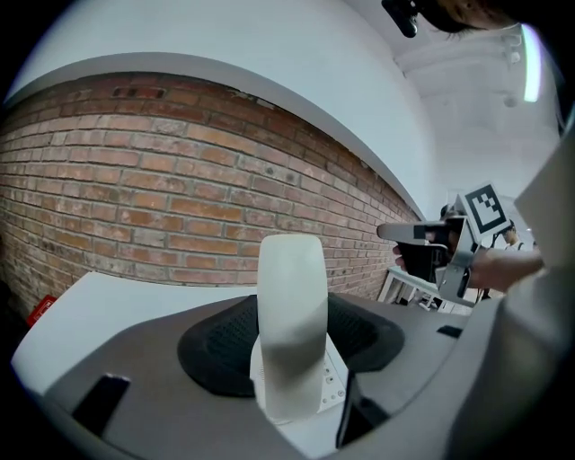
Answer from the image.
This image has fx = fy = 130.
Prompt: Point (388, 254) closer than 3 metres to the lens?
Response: Yes

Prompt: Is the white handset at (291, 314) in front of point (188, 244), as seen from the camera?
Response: Yes

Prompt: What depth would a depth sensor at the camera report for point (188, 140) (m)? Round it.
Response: 0.31 metres

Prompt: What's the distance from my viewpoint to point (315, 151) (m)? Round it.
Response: 0.52 metres

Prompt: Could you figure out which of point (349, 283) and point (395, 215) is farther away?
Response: Point (395, 215)

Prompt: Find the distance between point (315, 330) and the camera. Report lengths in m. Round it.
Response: 0.08 metres

